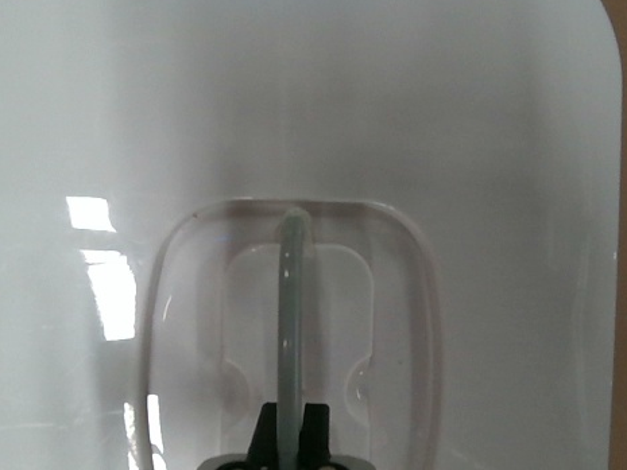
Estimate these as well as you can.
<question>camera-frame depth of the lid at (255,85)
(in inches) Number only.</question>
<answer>8.5</answer>
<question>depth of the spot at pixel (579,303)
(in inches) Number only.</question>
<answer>9.3</answer>
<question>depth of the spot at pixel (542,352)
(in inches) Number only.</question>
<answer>9.2</answer>
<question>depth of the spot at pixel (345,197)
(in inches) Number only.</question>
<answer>8.8</answer>
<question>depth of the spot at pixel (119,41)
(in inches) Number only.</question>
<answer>8.2</answer>
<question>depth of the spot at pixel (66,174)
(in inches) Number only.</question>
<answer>8.1</answer>
